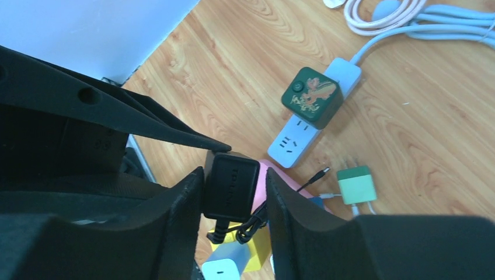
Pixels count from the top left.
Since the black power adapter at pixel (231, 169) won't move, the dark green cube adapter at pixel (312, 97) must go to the left in the image to meet it.
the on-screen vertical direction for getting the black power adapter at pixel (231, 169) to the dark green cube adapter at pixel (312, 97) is up
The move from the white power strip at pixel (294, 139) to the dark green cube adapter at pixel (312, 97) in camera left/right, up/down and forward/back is 0.009 m to the right, 0.051 m up and 0.063 m back.
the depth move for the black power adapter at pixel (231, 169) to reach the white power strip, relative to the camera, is farther
